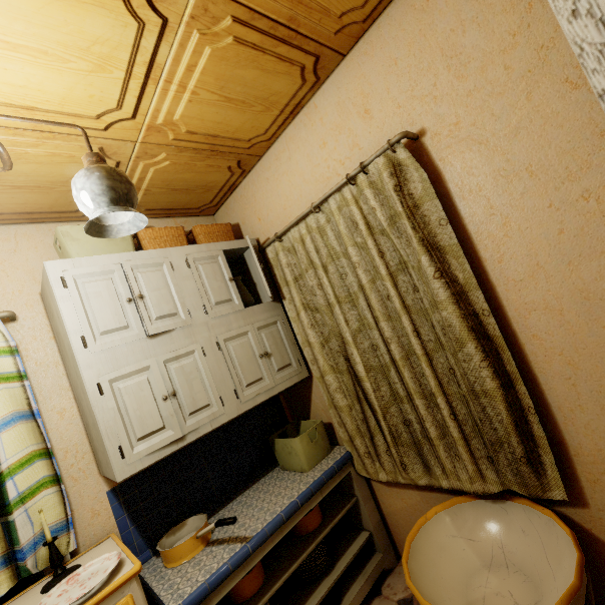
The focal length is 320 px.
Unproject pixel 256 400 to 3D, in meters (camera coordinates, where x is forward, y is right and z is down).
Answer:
(2.06, -0.29, 0.62)

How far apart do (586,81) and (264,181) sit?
176 cm

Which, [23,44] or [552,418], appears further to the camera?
[552,418]

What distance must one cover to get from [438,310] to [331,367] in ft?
2.96

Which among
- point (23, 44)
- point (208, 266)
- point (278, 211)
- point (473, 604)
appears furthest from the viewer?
point (278, 211)

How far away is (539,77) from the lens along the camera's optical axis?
3.74 feet

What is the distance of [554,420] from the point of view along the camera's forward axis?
1.36m

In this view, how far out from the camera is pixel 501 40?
1.19m

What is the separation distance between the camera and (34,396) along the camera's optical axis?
1.79 m

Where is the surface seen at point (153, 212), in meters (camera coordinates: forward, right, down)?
(2.45, -1.12, -0.68)

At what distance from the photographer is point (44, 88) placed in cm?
125

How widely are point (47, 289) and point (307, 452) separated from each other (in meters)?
1.78

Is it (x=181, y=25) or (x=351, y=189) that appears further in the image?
(x=351, y=189)

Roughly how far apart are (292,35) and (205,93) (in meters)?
0.48

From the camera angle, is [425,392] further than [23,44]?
Yes

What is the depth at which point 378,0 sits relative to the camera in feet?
4.60

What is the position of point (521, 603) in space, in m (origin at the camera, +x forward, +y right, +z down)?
(1.28, 0.87, 1.20)

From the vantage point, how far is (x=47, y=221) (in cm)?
206

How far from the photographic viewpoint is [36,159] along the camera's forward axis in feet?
5.12

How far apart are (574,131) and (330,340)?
5.09ft

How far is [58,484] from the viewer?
1693mm

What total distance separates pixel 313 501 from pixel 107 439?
1.18 meters

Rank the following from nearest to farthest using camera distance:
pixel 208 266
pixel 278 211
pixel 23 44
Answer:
pixel 23 44 → pixel 208 266 → pixel 278 211
